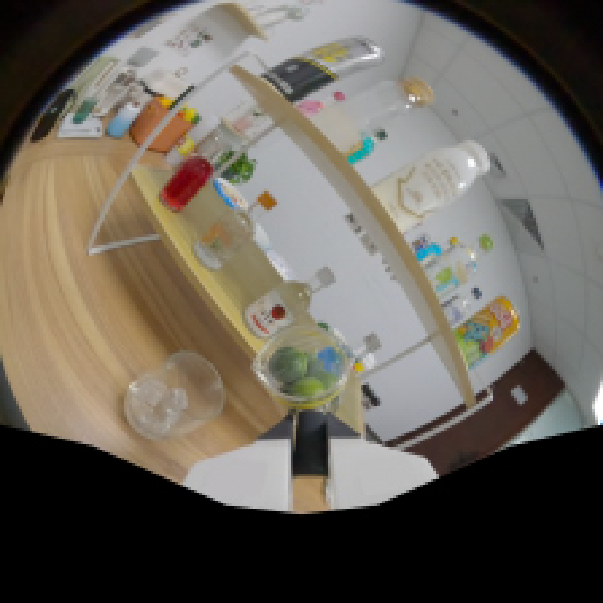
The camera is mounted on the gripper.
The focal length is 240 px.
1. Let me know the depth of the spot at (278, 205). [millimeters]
Around 1924 millimeters
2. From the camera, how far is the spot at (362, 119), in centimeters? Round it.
Around 16 centimeters
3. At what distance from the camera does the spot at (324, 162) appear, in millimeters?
Around 191 millimeters
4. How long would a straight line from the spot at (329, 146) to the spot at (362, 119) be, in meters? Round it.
Around 0.05 meters
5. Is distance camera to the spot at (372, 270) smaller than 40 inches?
No
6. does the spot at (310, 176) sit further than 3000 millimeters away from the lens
No
